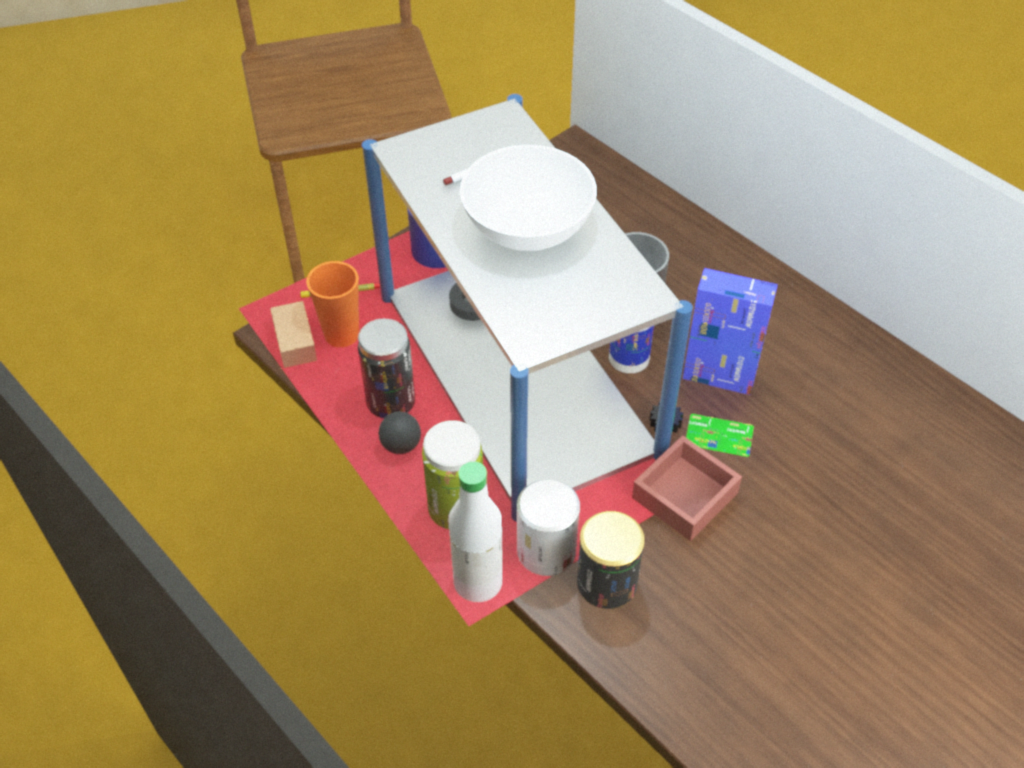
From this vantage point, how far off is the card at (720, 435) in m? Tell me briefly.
1.61 m.
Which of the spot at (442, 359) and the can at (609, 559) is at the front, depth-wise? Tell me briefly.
The can at (609, 559) is closer.
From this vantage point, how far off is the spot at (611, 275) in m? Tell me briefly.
I'd say 1.40 m.
